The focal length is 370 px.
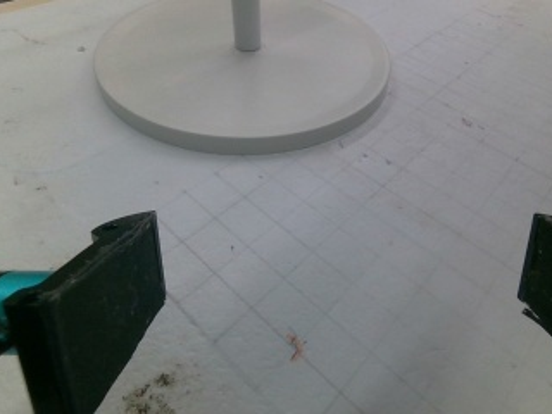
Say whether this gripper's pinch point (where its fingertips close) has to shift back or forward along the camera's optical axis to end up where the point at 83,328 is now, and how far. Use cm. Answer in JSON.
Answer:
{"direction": "back", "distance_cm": 4.4}

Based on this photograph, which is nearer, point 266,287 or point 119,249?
point 119,249

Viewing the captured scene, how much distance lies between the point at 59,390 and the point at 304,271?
4.51 inches

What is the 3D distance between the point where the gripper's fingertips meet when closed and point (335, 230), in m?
0.071

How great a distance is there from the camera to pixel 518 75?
0.929 feet

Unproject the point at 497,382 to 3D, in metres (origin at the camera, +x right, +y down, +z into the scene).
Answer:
(0.084, 0.067, 0.135)

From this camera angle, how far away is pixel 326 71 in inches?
10.15

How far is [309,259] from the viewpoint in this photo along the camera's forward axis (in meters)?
0.171

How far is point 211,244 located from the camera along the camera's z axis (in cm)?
17.5

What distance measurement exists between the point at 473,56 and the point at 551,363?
255 mm

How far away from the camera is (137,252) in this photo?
0.087 metres

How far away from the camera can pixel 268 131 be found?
0.697ft

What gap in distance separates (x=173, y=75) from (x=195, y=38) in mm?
50

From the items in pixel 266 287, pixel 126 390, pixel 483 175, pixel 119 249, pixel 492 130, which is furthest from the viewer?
pixel 492 130

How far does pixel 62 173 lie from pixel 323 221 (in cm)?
13.9

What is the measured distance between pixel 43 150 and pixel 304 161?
0.145 meters

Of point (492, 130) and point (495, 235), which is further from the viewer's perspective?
point (492, 130)

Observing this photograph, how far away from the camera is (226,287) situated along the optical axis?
0.529 feet

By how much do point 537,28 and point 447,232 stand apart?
0.969ft

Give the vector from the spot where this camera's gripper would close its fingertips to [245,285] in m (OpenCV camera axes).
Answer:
(-0.031, 0.027, 0.050)

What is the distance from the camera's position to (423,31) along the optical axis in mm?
326

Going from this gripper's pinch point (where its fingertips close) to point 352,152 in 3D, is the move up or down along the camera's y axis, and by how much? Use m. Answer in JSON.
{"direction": "up", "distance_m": 0.039}

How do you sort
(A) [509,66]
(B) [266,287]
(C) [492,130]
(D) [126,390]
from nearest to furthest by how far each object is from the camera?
1. (D) [126,390]
2. (B) [266,287]
3. (C) [492,130]
4. (A) [509,66]

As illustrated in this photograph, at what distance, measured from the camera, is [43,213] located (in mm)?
187

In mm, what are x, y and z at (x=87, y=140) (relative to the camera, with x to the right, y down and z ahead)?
(-108, -38, 222)

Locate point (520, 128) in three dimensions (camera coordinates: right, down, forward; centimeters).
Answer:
(16.4, -5.3, 23.8)

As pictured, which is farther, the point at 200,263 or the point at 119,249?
the point at 200,263
